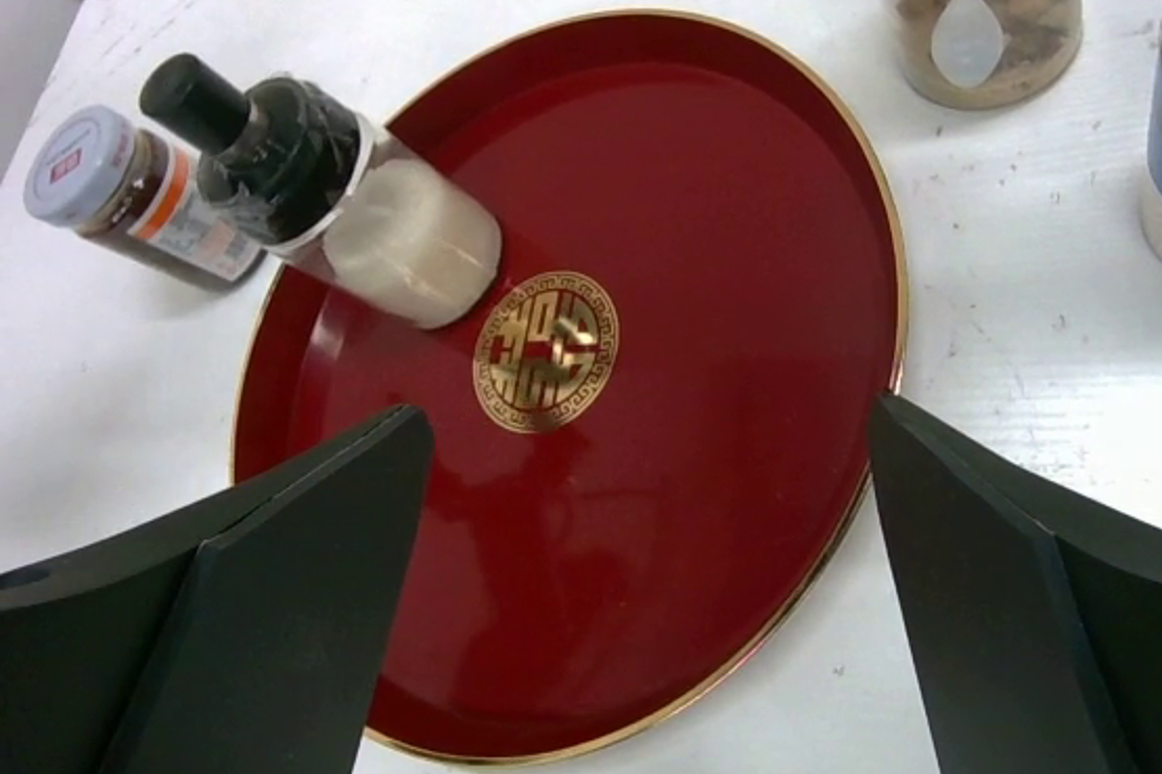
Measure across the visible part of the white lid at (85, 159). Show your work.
Actual size: about 6.0 cm
Edges: (44, 221), (116, 113)
Apparent size = sqrt((116 - 44)^2 + (221 - 113)^2) = 130 px
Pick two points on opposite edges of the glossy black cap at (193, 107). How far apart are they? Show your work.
Actual size: about 2.3 cm
Edges: (174, 133), (217, 76)
Apparent size = sqrt((217 - 174)^2 + (133 - 76)^2) = 71 px
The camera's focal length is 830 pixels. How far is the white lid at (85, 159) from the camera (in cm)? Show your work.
Depth = focal length * actual size / apparent size = 830 * 6.0 / 130 = 38.3 cm
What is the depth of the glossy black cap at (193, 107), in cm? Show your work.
Depth = focal length * actual size / apparent size = 830 * 2.3 / 71 = 26.9 cm
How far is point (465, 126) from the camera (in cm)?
41.0
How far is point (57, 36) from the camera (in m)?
0.713
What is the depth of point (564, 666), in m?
0.285
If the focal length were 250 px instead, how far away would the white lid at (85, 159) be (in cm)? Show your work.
Depth = focal length * actual size / apparent size = 250 * 6.0 / 130 = 11.5 cm
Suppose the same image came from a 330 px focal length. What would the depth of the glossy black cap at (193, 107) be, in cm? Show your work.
Depth = focal length * actual size / apparent size = 330 * 2.3 / 71 = 10.7 cm
